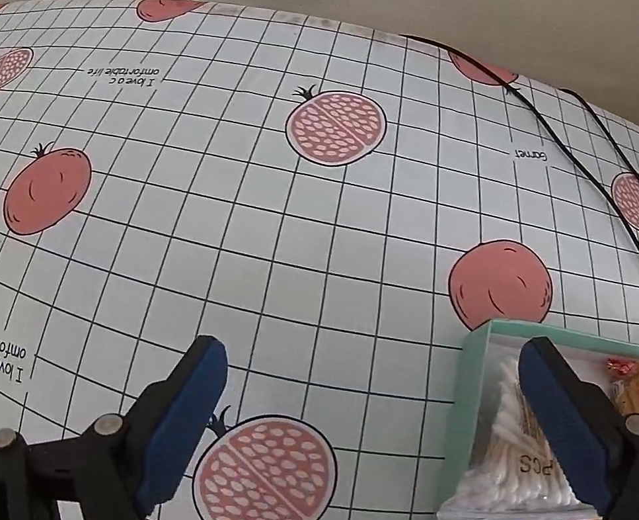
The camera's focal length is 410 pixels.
The 3D distance between pixel <376, 228> and pixel <512, 197> comes to ten centimetres.
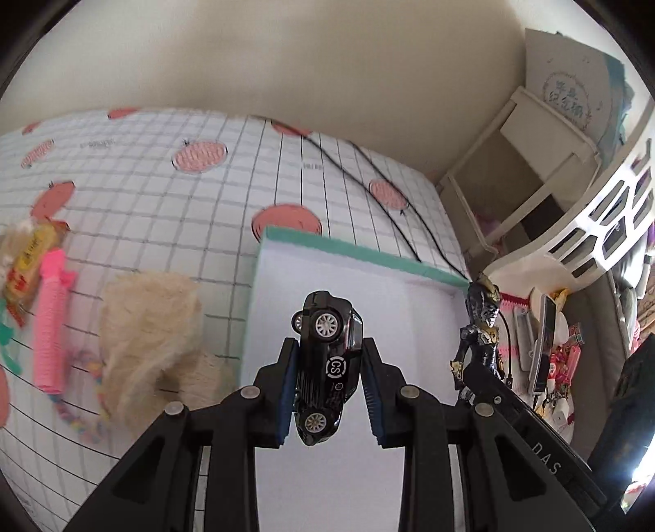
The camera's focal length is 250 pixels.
The 3D distance between pixel <434, 181> and pixel <310, 442> comes to fifty centimetres.
